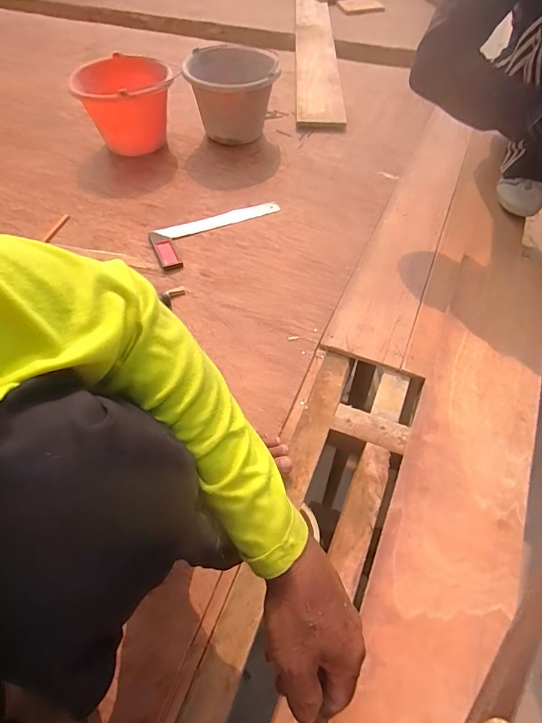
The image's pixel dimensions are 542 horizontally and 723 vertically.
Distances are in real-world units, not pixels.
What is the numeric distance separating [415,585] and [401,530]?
0.207 feet

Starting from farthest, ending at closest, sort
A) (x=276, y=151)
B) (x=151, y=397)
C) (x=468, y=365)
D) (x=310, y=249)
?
1. (x=276, y=151)
2. (x=310, y=249)
3. (x=468, y=365)
4. (x=151, y=397)

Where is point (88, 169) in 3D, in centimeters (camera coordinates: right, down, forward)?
(-47.7, -50.2, 106.0)

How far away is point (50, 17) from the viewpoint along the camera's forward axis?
6.116 feet

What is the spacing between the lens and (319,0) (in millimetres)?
2060

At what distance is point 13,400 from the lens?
0.564 feet

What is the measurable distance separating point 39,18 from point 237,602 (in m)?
2.55

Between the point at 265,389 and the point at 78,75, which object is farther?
the point at 78,75

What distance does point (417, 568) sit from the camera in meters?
0.51

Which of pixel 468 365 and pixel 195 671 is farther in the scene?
pixel 468 365

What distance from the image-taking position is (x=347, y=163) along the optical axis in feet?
3.62

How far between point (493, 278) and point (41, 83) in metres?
1.61

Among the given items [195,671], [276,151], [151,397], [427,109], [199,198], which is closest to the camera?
[151,397]

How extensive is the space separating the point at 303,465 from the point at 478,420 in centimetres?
27.8

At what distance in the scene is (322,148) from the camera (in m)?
1.13

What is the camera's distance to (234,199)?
992 millimetres

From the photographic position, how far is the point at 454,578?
1.662 ft

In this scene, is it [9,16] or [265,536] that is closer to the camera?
[265,536]

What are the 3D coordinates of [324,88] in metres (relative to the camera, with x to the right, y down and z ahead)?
(0.178, -0.904, 1.344)

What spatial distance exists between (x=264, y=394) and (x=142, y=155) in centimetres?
81.0

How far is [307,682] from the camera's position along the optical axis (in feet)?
0.91

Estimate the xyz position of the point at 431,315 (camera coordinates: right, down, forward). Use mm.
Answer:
(296, -86, 750)

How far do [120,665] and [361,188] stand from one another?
1.04 m
